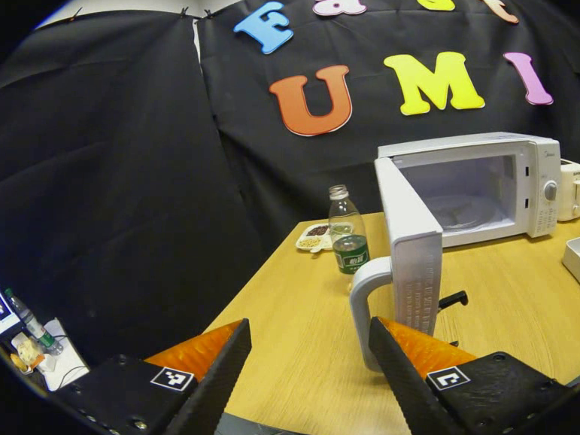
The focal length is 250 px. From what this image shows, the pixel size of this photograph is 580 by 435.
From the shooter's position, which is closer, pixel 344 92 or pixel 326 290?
pixel 326 290

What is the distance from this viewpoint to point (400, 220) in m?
0.132

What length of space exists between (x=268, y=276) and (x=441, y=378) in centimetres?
48.9

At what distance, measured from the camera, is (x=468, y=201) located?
490 mm

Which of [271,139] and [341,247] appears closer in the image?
[341,247]

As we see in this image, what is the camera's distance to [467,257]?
0.366 meters

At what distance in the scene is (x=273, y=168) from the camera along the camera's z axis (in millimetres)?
875

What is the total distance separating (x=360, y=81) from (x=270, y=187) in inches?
22.40

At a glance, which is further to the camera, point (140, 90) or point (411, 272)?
point (140, 90)

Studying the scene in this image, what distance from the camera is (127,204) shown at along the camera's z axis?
0.651 m

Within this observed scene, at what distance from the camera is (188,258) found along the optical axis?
0.785 meters

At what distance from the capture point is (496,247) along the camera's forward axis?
1.146 feet

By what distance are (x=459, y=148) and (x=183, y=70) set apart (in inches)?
38.70

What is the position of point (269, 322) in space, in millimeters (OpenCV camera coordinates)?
(-39, 203, 374)

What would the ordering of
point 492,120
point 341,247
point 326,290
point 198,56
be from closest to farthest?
point 341,247 < point 326,290 < point 492,120 < point 198,56

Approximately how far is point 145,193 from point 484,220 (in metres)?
0.948

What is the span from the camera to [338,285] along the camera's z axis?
42.6 cm

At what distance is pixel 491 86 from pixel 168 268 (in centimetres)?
138.6

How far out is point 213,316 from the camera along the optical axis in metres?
0.829

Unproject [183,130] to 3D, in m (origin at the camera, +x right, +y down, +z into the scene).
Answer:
(-0.393, -0.353, 0.761)

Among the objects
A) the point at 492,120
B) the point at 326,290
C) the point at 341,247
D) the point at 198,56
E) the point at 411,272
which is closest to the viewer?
the point at 411,272

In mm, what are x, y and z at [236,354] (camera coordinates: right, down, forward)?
(-32, 86, 111)

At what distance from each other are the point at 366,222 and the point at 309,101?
1.721 ft
